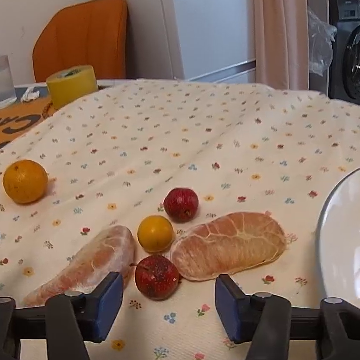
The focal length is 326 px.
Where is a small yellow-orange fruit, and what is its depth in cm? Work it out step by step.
Pixel: (156, 232)
Edges: (140, 245), (171, 223)
Size in pixels = √((171 − 140)² + (245 − 223)²) = 38 px
Actual size ≈ 2.5 cm
Depth = focal length × actual size / size in pixels = 326 × 2.5 / 38 = 21.4 cm
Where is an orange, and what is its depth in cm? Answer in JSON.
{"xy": [25, 181], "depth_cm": 27.1}
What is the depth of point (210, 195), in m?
0.259
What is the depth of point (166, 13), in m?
0.838
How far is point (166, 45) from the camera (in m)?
0.909
